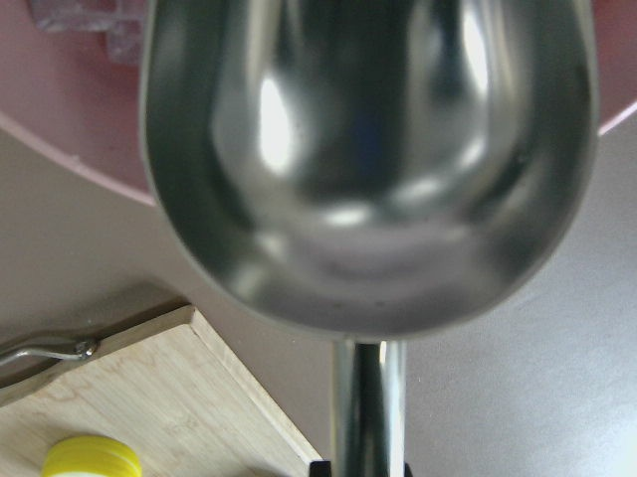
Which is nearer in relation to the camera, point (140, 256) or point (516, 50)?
point (516, 50)

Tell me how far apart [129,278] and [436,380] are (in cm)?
20.5

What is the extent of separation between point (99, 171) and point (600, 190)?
0.778 feet

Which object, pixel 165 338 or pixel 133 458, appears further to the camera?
pixel 133 458

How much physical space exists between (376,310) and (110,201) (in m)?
0.16

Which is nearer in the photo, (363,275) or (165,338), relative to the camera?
(363,275)

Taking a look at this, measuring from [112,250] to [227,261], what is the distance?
150 millimetres

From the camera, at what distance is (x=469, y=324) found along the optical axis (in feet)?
0.93

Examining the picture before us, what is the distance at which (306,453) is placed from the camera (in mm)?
324

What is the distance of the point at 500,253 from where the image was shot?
113 mm

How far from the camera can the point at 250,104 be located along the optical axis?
0.356 feet

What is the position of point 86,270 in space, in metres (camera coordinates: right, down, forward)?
(-0.120, 0.017, 0.237)

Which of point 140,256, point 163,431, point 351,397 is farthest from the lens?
point 163,431

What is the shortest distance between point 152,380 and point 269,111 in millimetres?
205

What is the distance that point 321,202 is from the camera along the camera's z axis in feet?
0.36

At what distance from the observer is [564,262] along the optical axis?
0.27 m

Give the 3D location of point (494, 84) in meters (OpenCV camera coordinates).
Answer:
(0.042, -0.037, 0.111)

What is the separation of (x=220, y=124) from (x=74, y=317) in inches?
7.77

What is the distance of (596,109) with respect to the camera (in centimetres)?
12.2

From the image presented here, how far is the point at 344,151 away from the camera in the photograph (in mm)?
111

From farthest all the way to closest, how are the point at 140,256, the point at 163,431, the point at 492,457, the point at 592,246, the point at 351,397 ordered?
the point at 492,457, the point at 163,431, the point at 592,246, the point at 140,256, the point at 351,397

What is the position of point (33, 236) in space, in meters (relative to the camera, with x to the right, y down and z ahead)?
(-0.140, 0.000, 0.224)

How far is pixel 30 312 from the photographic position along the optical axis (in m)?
0.25
